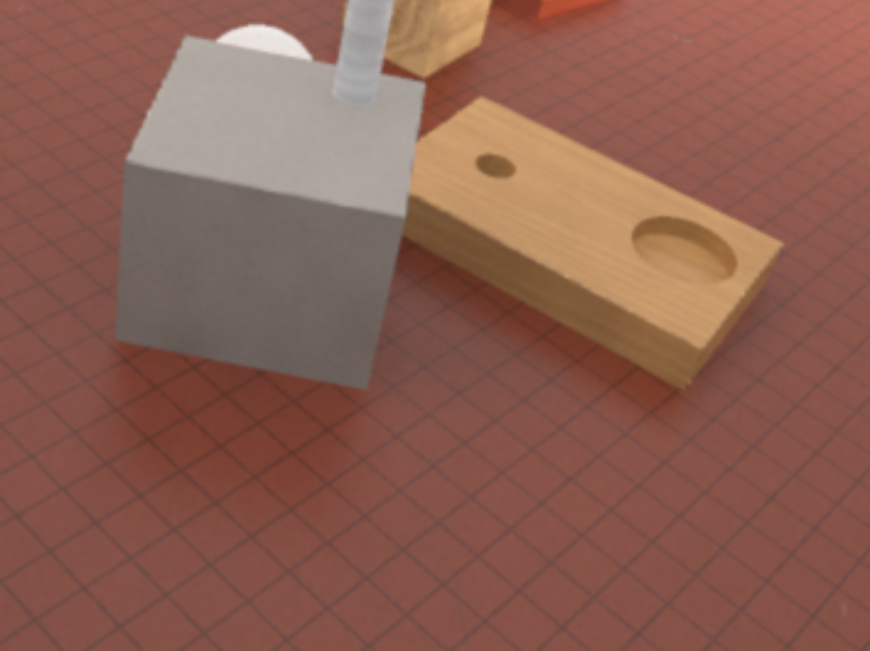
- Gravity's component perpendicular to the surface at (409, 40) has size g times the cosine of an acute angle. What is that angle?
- ~90°
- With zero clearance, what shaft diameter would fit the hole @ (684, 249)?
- ~1.3 in
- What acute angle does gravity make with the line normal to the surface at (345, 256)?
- ~90°
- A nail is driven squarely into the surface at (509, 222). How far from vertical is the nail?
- ~0°
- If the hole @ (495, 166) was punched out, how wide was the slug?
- ~0.5 in
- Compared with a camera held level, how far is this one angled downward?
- ~41°
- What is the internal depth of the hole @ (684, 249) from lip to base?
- ~0.3 in
